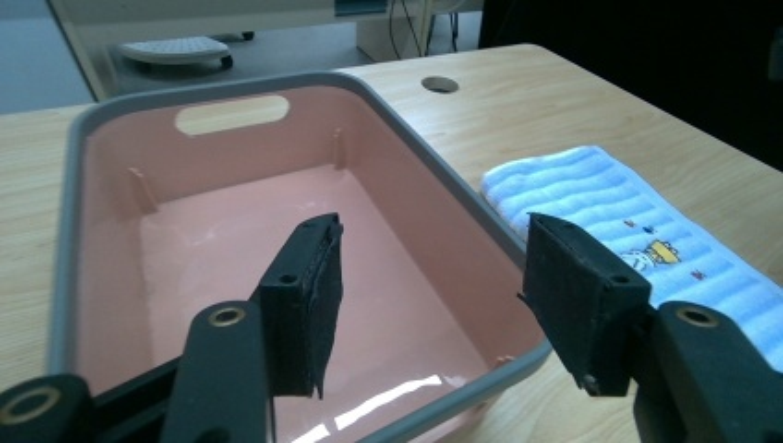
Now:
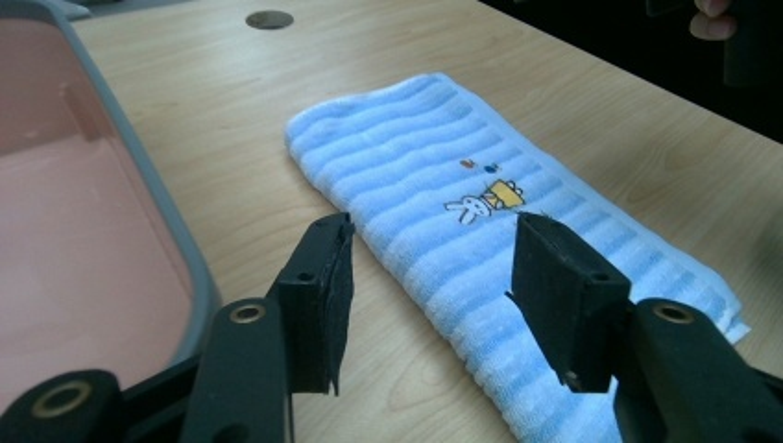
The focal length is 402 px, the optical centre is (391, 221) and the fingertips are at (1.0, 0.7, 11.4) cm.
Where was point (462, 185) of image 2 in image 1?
[629, 240]
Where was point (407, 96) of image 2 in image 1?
[571, 163]
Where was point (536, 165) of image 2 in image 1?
[686, 231]
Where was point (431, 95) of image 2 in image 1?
[591, 163]
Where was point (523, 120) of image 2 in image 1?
[666, 192]
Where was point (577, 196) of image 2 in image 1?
[725, 261]
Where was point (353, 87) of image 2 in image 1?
[519, 149]
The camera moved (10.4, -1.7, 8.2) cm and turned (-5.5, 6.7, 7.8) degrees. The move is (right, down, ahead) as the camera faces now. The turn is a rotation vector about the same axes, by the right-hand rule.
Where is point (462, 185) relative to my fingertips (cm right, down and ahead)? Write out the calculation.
Same point in image 1: (629, 240)
Lens distortion: small
Corrected for the turn = (629, 240) rotated by (5.5, -6.7, -7.8) degrees = (568, 174)
Parallax in x = 568 - 462 = 106 px
Pixels from centre = 568 - 391 = 177 px
Depth = (focal length * move right - pixels from centre * move ahead) / parallax = (402 * 10.4 - 177 * 8.2) / 106 = (4180.8 - 1451.4) / 106 = 2729.4 / 106 = 25.7 cm
Right of the camera = (x - centre x) * depth / focal length = (462 - 391) * 25.7 / 402 = 4.5 cm
Down from the camera = (y - centre y) * depth / focal length = (185 - 221) * 25.7 / 402 = -2.3 cm
From the fingertips = (right, down, depth) - fingertips = (4.5, -2.3, 25.7) - (1.0, 0.7, 11.4) = (3.5, -3.0, 14.3) cm
Between the fingers? no
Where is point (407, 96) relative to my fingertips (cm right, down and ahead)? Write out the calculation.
Same point in image 1: (571, 163)
Lens distortion: small
Corrected for the turn = (571, 163) rotated by (5.5, -6.7, -7.8) degrees = (509, 106)
Parallax in x = 509 - 407 = 102 px
Pixels from centre = 509 - 391 = 118 px
Depth = (focal length * move right - pixels from centre * move ahead) / parallax = (402 * 10.4 - 118 * 8.2) / 102 = (4180.8 - 967.6) / 102 = 3213.2 / 102 = 31.5 cm
Right of the camera = (x - centre x) * depth / focal length = (407 - 391) * 31.5 / 402 = 1.3 cm
Down from the camera = (y - centre y) * depth / focal length = (96 - 221) * 31.5 / 402 = -9.8 cm
From the fingertips = (right, down, depth) - fingertips = (1.3, -9.8, 31.5) - (1.0, 0.7, 11.4) = (0.3, -10.5, 20.1) cm
Between the fingers? no
